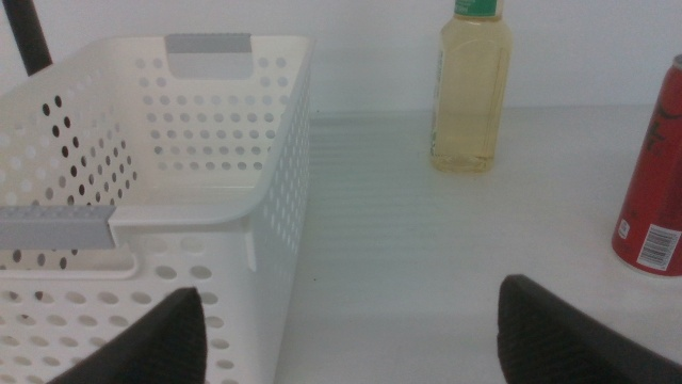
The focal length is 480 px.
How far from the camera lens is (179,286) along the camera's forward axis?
21.2 cm

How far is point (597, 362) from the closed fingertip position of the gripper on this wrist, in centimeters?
5.5

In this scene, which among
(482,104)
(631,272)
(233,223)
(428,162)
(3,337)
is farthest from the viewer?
(428,162)

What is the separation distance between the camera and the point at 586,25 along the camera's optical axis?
0.58 metres

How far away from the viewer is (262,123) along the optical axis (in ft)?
1.42

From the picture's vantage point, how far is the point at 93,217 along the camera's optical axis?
0.19 meters

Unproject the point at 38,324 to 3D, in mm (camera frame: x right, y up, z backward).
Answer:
(-140, -61, -224)

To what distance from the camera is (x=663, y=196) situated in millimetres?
324

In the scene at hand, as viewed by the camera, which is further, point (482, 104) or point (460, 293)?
point (482, 104)

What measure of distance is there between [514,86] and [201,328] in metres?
0.59

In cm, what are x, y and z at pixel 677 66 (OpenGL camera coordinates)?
(20.5, 7.6, -29.4)

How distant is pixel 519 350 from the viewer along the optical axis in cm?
10.7

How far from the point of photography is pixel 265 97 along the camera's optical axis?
42.0 centimetres

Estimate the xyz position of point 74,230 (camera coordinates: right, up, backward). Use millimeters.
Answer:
(-104, -15, -191)

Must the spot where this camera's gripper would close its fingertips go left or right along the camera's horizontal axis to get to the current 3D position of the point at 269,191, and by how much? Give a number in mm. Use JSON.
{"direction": "left", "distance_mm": 37}

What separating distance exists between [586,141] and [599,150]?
25 millimetres

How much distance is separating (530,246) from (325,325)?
0.18m

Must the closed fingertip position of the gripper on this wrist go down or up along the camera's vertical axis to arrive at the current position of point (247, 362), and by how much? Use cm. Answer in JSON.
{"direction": "down", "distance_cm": 5.5}

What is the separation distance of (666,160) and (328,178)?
29.5 centimetres

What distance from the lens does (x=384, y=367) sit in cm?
29.3

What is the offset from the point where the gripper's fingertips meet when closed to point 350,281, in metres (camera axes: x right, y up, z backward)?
(0.003, -0.036, -0.244)

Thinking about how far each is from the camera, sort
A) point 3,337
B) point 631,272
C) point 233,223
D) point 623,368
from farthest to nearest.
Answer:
1. point 631,272
2. point 3,337
3. point 233,223
4. point 623,368

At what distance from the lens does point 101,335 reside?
22.9 centimetres

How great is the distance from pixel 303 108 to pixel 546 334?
0.26 meters

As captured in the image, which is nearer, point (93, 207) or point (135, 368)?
point (135, 368)

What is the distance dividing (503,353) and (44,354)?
0.737 feet
